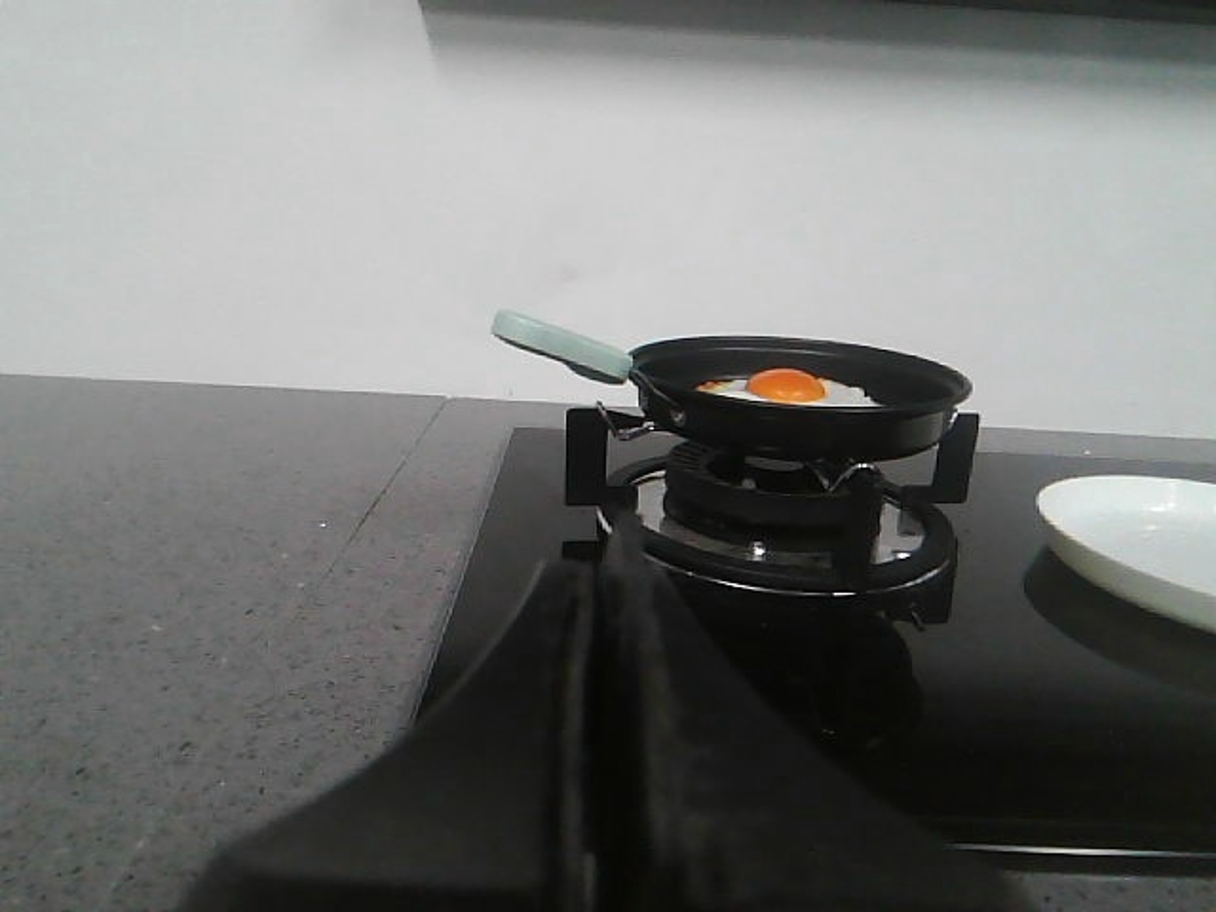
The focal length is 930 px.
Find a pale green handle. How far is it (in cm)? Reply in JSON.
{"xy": [593, 360], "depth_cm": 38.8}
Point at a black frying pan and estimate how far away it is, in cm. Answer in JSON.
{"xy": [880, 432], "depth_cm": 38.3}
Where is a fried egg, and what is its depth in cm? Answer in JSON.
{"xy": [783, 384], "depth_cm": 46.6}
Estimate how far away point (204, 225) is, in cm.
70.1
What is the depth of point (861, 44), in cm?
67.3
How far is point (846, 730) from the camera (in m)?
0.309
